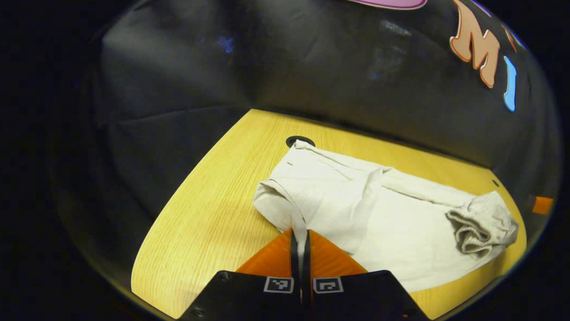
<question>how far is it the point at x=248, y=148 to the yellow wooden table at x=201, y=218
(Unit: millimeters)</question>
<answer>about 98 mm</answer>
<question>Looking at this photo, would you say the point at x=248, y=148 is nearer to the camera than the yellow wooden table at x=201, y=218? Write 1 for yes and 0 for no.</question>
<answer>0</answer>
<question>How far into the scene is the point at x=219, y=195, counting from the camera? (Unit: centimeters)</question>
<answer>about 12.8 cm</answer>
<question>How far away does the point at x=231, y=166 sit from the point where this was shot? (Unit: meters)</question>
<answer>about 0.157 m</answer>
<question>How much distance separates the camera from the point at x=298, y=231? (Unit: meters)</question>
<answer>about 0.117 m</answer>
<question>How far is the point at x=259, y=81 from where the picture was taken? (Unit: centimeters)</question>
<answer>about 20.0 cm</answer>
